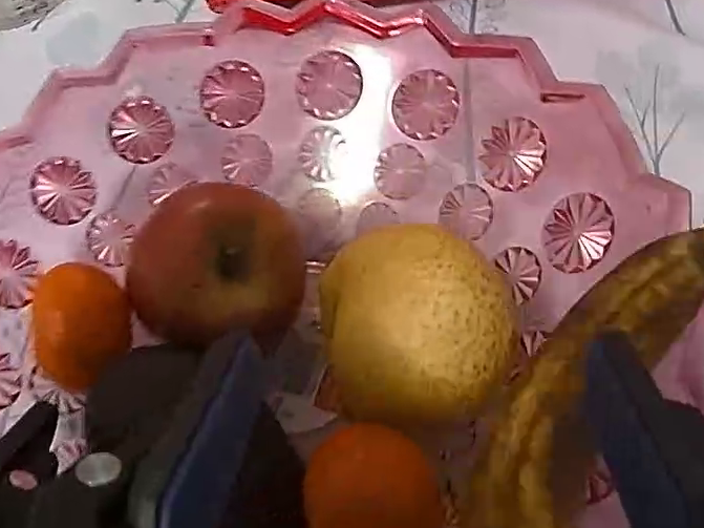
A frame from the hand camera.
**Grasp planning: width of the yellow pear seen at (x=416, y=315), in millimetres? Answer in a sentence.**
To fit around the yellow pear seen at (x=416, y=315), the fingers should spread 58 mm.

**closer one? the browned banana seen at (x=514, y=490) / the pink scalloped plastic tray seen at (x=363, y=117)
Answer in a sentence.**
Between the browned banana seen at (x=514, y=490) and the pink scalloped plastic tray seen at (x=363, y=117), the lens is nearest to the browned banana.

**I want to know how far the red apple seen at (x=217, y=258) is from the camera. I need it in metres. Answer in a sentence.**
From the lens, the red apple seen at (x=217, y=258) is about 0.201 m away.

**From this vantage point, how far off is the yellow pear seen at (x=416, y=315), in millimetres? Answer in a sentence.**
The estimated depth of the yellow pear seen at (x=416, y=315) from the camera is 174 mm.

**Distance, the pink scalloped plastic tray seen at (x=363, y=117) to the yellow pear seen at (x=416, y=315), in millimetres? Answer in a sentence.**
The Euclidean distance from the pink scalloped plastic tray seen at (x=363, y=117) to the yellow pear seen at (x=416, y=315) measures 119 mm.

